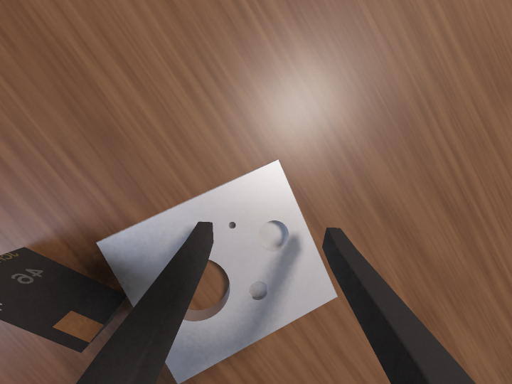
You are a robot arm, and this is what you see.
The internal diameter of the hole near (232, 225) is 0.5 cm.
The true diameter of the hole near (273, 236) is 2.3 cm.
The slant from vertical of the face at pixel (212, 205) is 90°.
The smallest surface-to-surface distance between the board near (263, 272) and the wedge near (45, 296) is 0.7 cm.
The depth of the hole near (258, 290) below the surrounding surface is 0.4 cm.
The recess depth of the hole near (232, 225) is 0.8 cm.
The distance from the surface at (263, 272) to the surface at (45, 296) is 12.5 cm.
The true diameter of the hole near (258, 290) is 1.4 cm.
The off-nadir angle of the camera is 9°.
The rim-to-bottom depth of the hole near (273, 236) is 0.9 cm.
